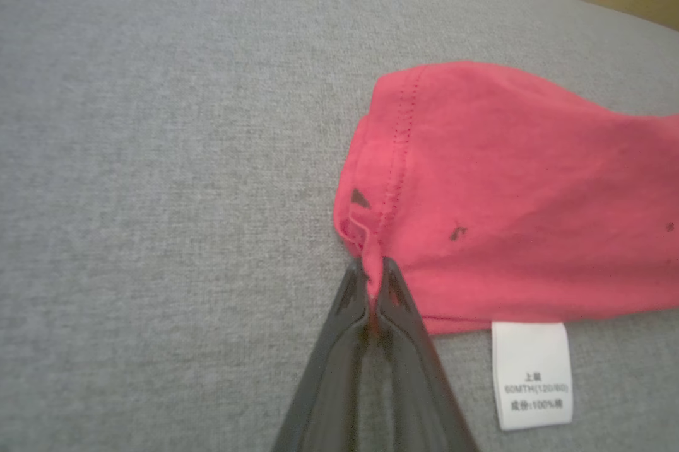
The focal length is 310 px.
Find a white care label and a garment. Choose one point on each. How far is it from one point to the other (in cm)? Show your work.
White care label: at (530, 344), depth: about 10.3 cm
Garment: at (558, 210), depth: about 10.0 cm
Offset across the image: about 4.6 cm
Depth offset = 10.3 - 10.0 = 0.3 cm
Distance = sqrt(offset across the image^2 + depth offset^2) = sqrt(4.6^2 + 0.3^2) = 4.6 cm
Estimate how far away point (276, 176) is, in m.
0.111
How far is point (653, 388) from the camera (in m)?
0.108
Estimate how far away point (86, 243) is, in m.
0.089
